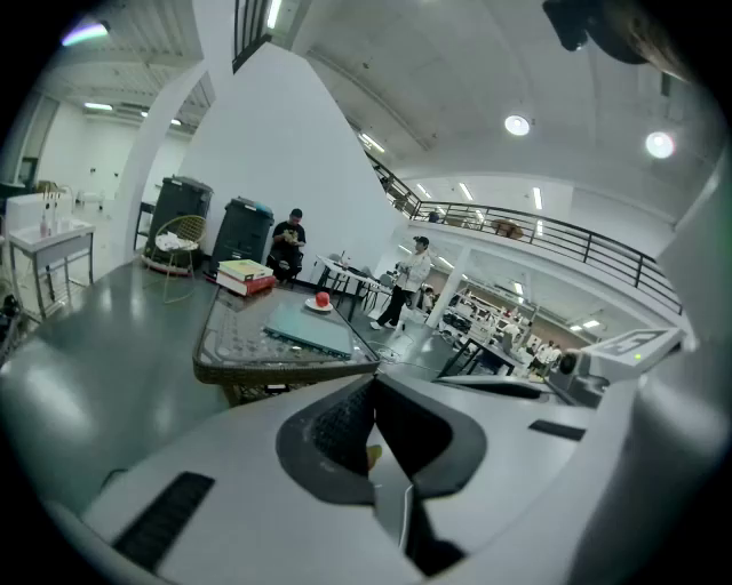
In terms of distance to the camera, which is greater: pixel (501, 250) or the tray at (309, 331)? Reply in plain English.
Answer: In terms of distance to the camera, between pixel (501, 250) and the tray at (309, 331) the larger belongs to pixel (501, 250).
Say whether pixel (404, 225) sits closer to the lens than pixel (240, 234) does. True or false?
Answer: False.
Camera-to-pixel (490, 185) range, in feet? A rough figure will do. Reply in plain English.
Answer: Looking through the camera, pixel (490, 185) is about 13 ft away.
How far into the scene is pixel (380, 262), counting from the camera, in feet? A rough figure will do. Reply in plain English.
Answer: Seen from the camera, pixel (380, 262) lies at a depth of 14 ft.
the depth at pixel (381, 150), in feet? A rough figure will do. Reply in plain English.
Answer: Pixel (381, 150) has a depth from the camera of 16 ft.
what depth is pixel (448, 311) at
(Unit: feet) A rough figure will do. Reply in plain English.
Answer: Pixel (448, 311) sits 14 ft from the camera.
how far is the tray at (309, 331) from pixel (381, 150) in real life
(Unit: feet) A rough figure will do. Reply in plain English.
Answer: The real-world distance between pixel (381, 150) and the tray at (309, 331) is approximately 22 ft.
